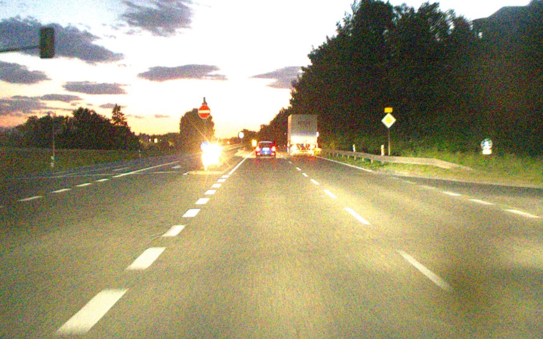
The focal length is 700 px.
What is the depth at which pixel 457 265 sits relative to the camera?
9.29 metres

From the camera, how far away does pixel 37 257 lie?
10064 mm

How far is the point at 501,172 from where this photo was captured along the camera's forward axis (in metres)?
28.1

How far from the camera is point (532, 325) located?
633 cm

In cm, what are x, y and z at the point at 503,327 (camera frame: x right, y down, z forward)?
(204, 133, 623)

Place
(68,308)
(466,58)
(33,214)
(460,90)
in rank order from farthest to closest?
(460,90), (466,58), (33,214), (68,308)

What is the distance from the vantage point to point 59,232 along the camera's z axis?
12.9 m

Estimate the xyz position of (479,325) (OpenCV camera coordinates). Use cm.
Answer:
(185, 133, 630)

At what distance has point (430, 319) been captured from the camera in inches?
258

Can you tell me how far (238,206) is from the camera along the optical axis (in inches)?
720

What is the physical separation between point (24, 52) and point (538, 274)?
1048 inches

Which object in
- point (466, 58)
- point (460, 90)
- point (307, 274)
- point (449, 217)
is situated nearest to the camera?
point (307, 274)

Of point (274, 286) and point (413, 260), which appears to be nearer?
point (274, 286)

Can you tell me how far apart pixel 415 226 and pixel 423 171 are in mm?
18516

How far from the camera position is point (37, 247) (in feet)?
36.4

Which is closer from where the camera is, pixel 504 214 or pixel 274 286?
pixel 274 286

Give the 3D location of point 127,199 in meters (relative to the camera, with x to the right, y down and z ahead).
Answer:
(-4.23, 0.83, 20.71)

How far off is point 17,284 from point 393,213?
9.87m

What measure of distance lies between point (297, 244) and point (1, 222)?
7408 mm

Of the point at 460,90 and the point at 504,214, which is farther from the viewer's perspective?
the point at 460,90

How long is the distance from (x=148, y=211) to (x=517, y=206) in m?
9.29

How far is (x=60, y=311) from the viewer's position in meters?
6.79

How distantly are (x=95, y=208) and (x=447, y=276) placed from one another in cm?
1149
